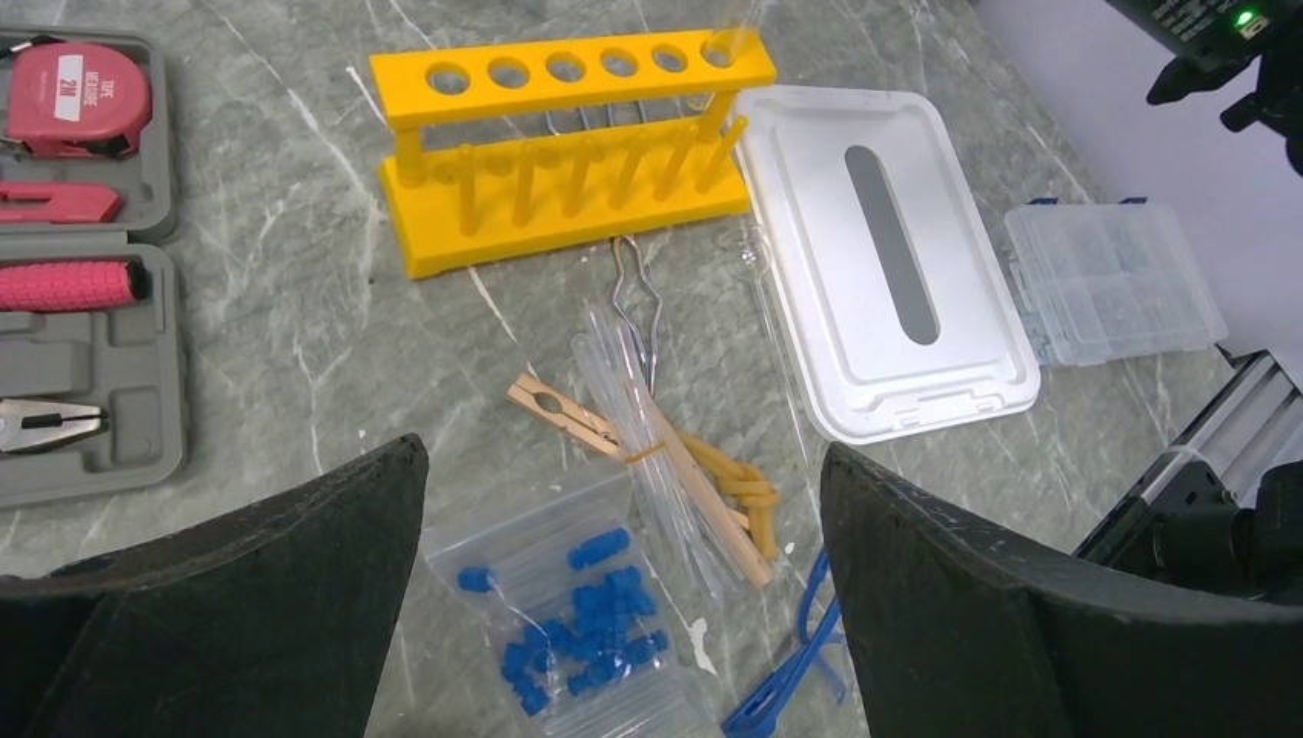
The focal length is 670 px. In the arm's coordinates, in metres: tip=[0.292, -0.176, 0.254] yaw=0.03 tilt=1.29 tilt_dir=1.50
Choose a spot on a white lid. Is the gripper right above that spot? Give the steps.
White lid: pixel (902, 329)
Where the gripper would land: (502, 556)
Offset right in the image ≈ 0.275 m
Offset up in the image ≈ 0.176 m
Image right, in the arm's axes = (cos(yaw), sin(yaw)) = (cos(0.03), sin(0.03)) = (1.000, 0.030)
Image up, in the arm's axes = (-sin(yaw), cos(yaw)) = (-0.030, 1.000)
Move = offset right * image right + offset up * image up = 0.275 * (1.000, 0.030) + 0.176 * (-0.030, 1.000) = (0.270, 0.184) m
New position = tip + move = (0.292, -0.176) + (0.270, 0.184) = (0.562, 0.008) m
Distance to move = sqrt(0.270^2 + 0.184^2) = 0.327 m
Lined up (within 0.02 m)? 0.327 >= 0.02, so no
